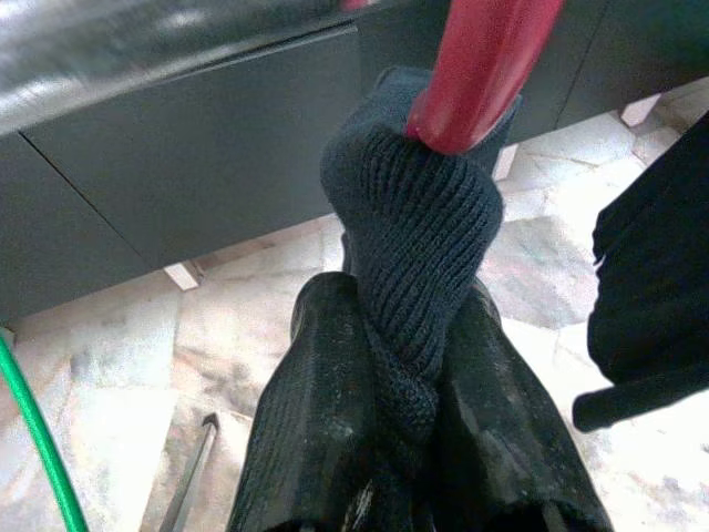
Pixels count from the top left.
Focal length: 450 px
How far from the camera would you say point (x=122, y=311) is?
36.9 in

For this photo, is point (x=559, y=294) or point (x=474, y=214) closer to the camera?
Point (x=474, y=214)

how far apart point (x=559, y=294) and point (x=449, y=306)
35.7 in

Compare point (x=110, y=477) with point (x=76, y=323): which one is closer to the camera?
Point (x=110, y=477)

